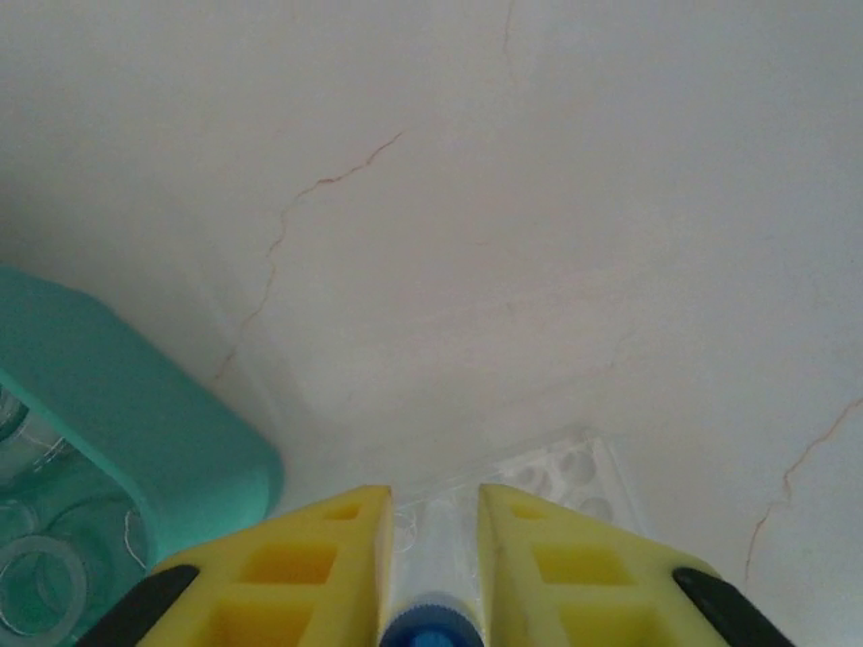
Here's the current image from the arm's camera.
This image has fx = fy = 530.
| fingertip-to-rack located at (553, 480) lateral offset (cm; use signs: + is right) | 5 |
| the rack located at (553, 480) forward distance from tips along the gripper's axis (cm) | 11 |
